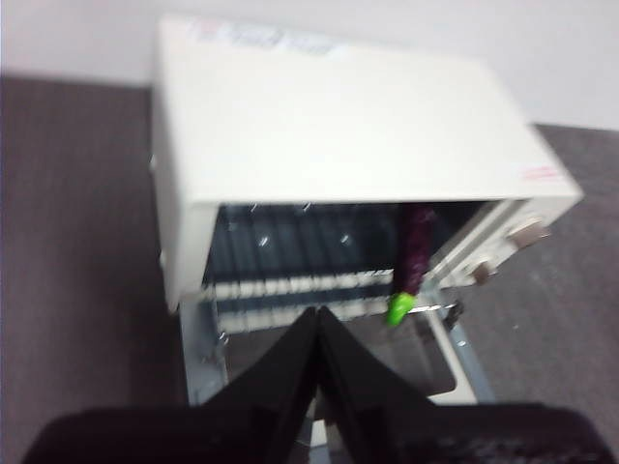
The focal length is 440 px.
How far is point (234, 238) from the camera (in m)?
0.46
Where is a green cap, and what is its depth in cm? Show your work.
Pixel: (400, 302)
Endpoints: (386, 320), (409, 294)
Apparent size = sqrt((409 - 386)^2 + (320 - 294)^2) = 35 px
Real size: about 3.2 cm
Distance = focal length * real size / apparent size = 440 * 3.2 / 35 = 40.2 cm
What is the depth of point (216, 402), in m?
0.08
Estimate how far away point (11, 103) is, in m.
0.53
